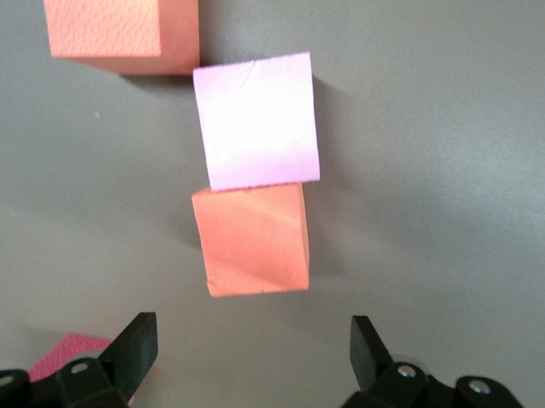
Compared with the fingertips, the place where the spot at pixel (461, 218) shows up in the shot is higher.
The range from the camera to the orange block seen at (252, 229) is 183 millimetres.
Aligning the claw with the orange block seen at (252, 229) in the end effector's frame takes 2 millimetres left and 48 millimetres up.
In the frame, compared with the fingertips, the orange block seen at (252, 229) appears higher.
